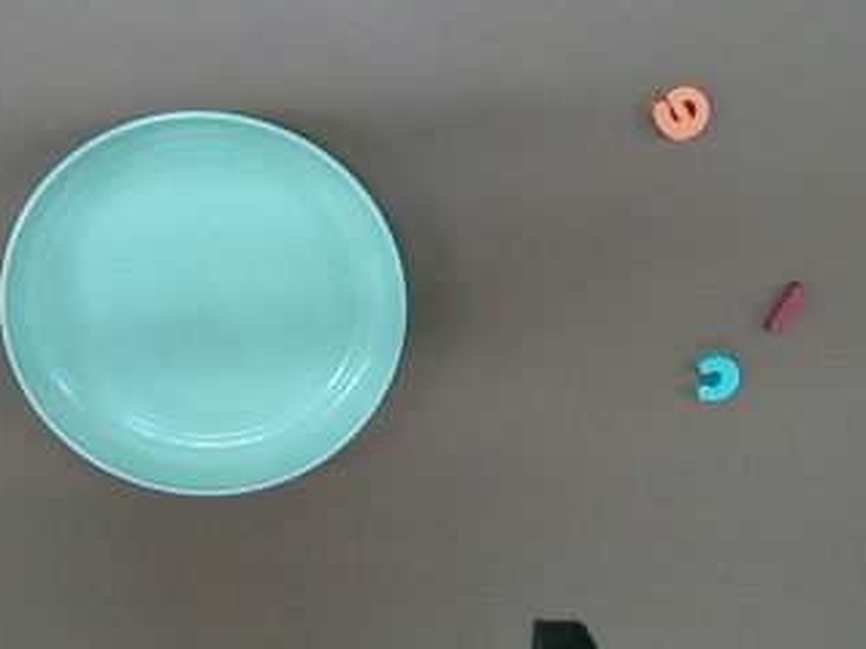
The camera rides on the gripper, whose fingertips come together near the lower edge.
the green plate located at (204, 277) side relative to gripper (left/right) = Left
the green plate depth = 52.9 centimetres
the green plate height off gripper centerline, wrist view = Up by 1.6 centimetres
